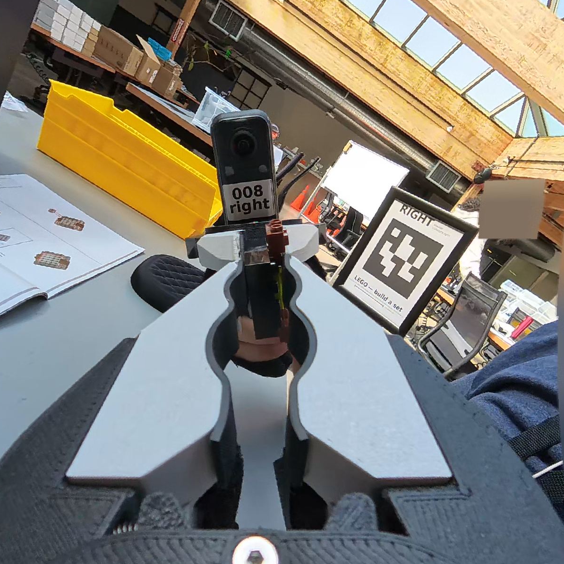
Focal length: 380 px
Can you tell how far the spot at 187,324 is from the camera? Round it. Reply in plain English.
Answer:
I'd estimate 0.10 metres.
camera to the spot at 328,439 distance pls
Round it. Reply in plain English.
Answer:
Roughly 0.07 metres.
From where this photo was taken, how far away is the spot at 317,326? Round it. Reply in plain English.
Answer:
I'd estimate 0.10 metres.
Please report the distance between the lens and the spot at 531,378. Round it. Reply in plain English.
Answer:
0.29 metres from the camera.
Out of the spot at 93,327 and the spot at 107,421, which one is the farther away? Reply in plain English.
Answer:
I'd go with the spot at 93,327.
Please report the distance between the lens and the spot at 29,195. Round it. Reply in plain English.
Answer:
The camera is 0.44 metres from the spot at 29,195.
Give the 3D distance separating the spot at 328,439 and the spot at 93,327. Round it. Reply in plain English.
Answer:
Approximately 0.30 metres.
